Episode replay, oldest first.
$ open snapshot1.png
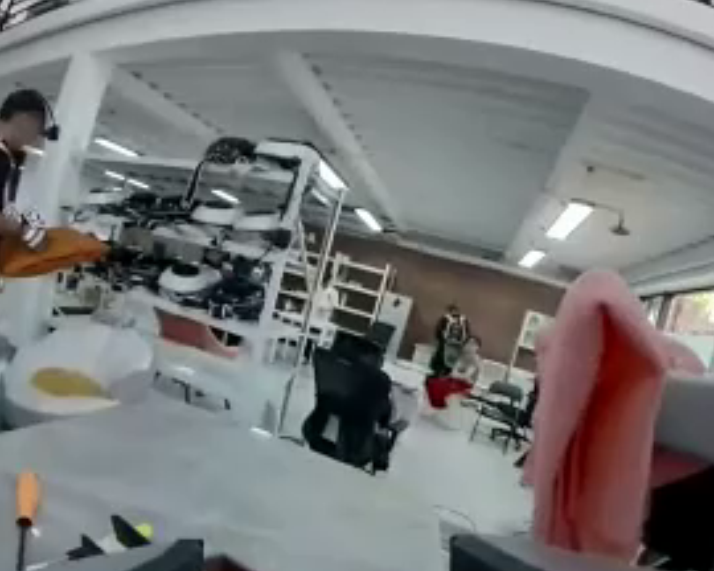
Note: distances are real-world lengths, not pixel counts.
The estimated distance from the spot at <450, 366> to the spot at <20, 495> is 16.2 ft.
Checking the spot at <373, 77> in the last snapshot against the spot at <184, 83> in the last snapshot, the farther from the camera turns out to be the spot at <184, 83> in the last snapshot.
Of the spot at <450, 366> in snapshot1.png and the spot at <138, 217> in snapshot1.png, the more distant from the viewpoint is the spot at <450, 366> in snapshot1.png.
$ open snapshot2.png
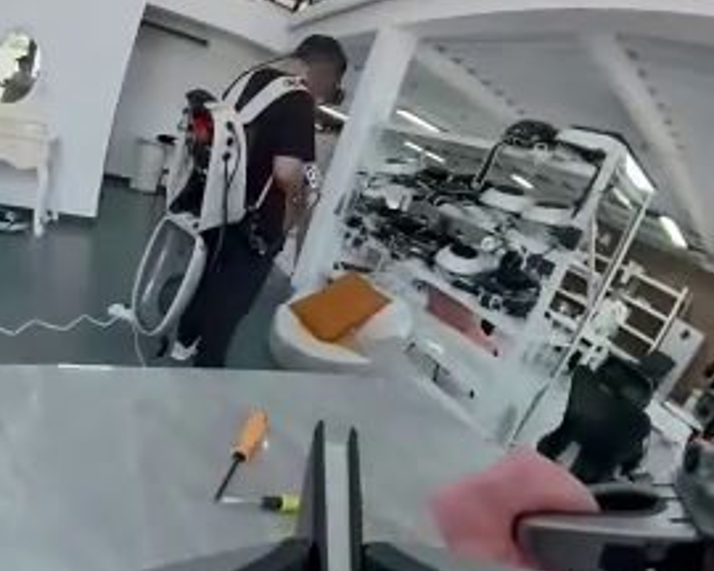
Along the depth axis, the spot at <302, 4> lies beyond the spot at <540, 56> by 5.9 ft.
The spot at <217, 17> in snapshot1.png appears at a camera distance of 7.2 ft.
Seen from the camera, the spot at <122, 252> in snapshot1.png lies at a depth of 8.4 ft.
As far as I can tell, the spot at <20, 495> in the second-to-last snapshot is 1.1 ft from the camera.
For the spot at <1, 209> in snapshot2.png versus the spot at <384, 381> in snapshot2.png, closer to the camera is the spot at <384, 381> in snapshot2.png.
